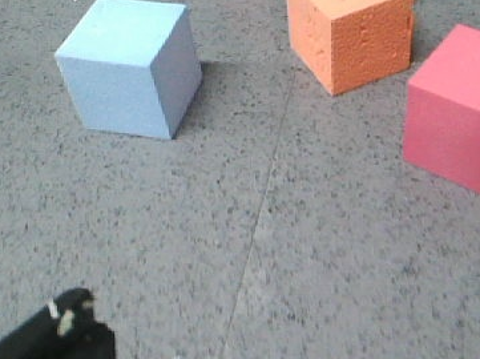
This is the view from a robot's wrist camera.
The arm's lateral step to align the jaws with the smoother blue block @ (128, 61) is 0.11m left.
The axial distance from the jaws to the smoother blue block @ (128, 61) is 0.27m.
